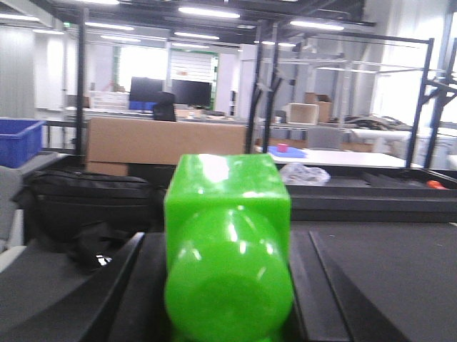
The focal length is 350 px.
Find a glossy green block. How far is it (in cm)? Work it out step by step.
Pixel: (228, 214)
Edge pixels: (166, 247), (288, 247)
Apparent size = 288 - 166 = 122 px
Real size ≈ 3.1 cm
Depth = focal length · real size / apparent size = 350 · 3.1 / 122 = 8.9 cm
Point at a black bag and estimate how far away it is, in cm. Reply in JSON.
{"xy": [86, 203], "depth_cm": 79.9}
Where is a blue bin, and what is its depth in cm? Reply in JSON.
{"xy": [18, 139], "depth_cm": 145.3}
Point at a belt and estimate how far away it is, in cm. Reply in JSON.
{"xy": [385, 278], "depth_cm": 77.9}
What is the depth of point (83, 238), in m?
0.69
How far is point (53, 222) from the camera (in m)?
0.78
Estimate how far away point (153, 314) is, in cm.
8.4
